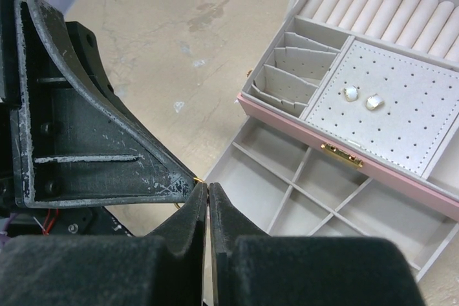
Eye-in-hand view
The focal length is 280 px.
How far left or right of the fingertips is the drawer at pixel (303, 195)? Reply in plain English. -> 4.0 inches to the right, roughly.
How much further along its pointing direction must the tool tip go to reach the level of the drawer at pixel (303, 195)? Reply in plain English. -> 3.1 inches along the approach axis.
